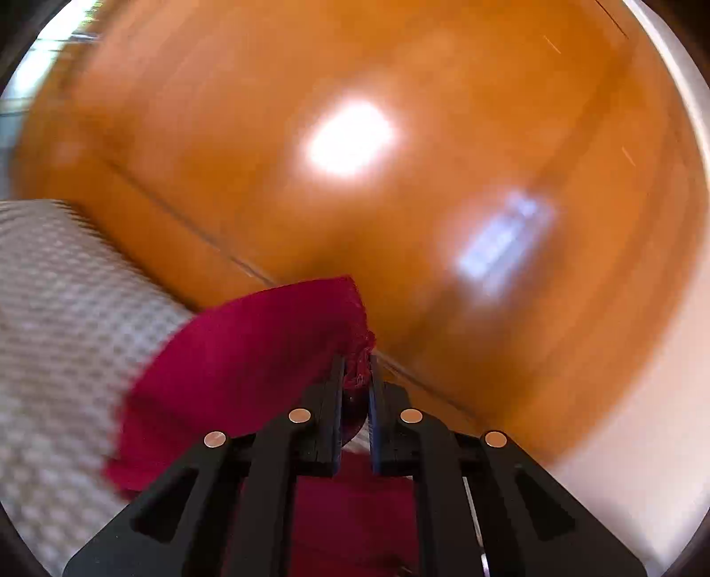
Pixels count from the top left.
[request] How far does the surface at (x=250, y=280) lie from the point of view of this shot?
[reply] Around 43.4 cm.
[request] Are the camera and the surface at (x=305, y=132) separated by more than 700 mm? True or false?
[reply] False
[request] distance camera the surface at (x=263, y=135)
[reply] Roughly 33.9 cm.
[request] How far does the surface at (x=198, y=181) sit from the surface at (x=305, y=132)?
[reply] I'd say 20.5 cm.
